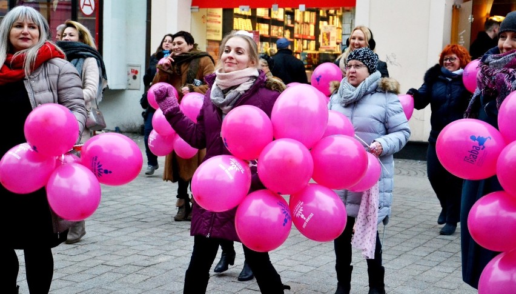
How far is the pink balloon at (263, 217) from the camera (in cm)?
343.9
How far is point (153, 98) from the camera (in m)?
6.678
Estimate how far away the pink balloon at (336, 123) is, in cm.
397.5
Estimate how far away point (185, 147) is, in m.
5.785
